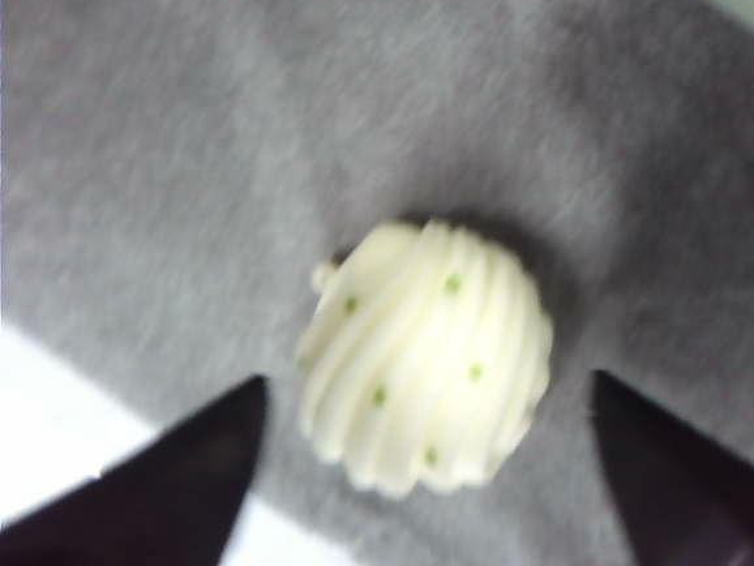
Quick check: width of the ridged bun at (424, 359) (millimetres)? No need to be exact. approx. 51 mm
